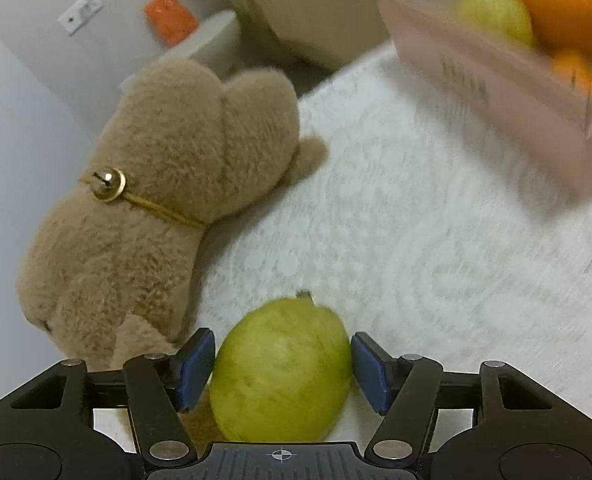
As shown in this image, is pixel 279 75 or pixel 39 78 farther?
pixel 39 78

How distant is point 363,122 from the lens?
10.22 inches

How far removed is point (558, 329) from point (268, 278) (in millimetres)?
160

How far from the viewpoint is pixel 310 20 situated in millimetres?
897

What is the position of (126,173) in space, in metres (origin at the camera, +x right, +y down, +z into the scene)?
(-0.088, -0.035, 0.182)

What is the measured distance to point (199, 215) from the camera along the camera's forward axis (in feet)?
0.715

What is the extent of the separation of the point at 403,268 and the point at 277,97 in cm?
12.4

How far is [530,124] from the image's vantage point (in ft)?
0.526

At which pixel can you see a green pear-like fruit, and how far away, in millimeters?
(279, 371), 124 millimeters

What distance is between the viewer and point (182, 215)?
20.6 cm

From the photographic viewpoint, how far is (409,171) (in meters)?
0.217

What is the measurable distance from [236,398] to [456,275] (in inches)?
4.53

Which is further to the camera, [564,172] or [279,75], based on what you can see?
[279,75]

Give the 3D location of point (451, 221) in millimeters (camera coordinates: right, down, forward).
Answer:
(82, -10, 186)

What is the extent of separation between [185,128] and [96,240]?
74 mm

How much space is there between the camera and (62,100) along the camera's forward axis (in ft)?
3.957

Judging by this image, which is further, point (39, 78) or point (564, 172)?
point (39, 78)

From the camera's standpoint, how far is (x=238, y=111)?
20.9cm
